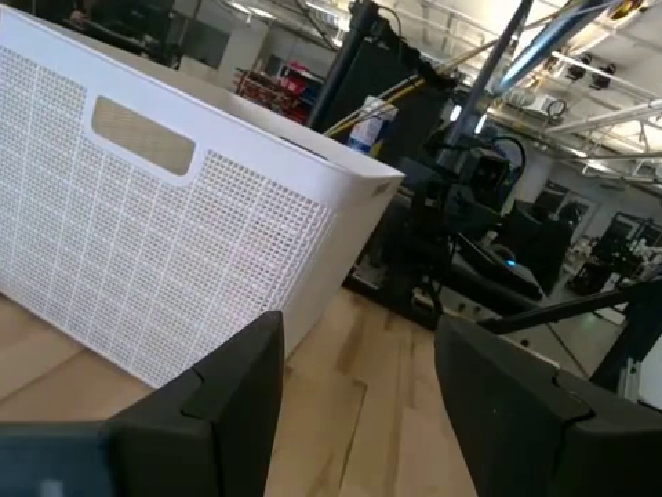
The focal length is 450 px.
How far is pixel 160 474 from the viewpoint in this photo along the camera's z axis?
0.138 ft

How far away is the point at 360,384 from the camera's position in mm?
518

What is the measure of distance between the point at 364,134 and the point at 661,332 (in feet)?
3.419

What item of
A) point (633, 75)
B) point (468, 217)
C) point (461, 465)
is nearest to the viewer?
point (461, 465)

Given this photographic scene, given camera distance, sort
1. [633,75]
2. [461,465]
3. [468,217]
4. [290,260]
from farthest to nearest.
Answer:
[633,75] → [468,217] → [461,465] → [290,260]

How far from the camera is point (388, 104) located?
1520mm

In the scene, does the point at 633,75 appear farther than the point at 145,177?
Yes

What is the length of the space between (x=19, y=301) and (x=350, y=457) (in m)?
0.318

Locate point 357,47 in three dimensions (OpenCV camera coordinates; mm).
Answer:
(80, -608, 1359)

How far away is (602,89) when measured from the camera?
16.973ft

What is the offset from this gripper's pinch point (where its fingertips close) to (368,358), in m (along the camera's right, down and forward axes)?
(0.042, 0.124, 0.479)

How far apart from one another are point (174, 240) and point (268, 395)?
0.256 meters

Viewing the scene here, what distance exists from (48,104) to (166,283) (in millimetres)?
157

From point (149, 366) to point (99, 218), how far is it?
4.77 inches

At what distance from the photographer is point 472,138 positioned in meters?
0.652

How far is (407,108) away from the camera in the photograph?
156.6 centimetres

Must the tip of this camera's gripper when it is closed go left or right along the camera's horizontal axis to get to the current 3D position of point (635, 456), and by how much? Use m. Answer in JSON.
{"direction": "right", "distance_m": 0.025}

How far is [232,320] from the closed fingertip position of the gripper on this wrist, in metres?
0.225

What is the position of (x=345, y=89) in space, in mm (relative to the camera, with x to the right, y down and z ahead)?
(46, -522, 1471)

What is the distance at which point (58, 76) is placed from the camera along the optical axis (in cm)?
31.1

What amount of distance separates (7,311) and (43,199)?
4.36 inches

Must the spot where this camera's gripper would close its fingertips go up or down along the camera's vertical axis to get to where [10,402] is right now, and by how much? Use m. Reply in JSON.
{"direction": "down", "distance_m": 0.083}

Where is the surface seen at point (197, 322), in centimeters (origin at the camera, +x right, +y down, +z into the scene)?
(-9.9, 5.5, 32.7)

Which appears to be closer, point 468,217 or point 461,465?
point 461,465

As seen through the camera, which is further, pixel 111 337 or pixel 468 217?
pixel 468 217

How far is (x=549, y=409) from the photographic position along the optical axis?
6.2 cm

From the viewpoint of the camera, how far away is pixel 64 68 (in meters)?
0.308
